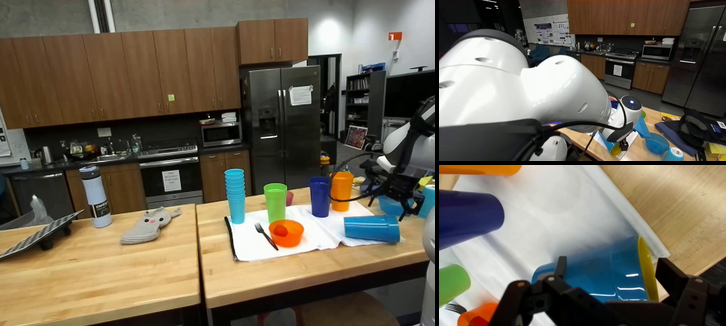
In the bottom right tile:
From this vantage point, how far off is the dark blue cup at (468, 216)? Say it as you would aloud. twenty-two centimetres
Could you estimate how far the white cloth at (564, 210) is from the camera? Say it as you would aloud. twenty-five centimetres
Find the distance between the spot at pixel (477, 262) and the camera. Say it as you would aloud. thirty-three centimetres
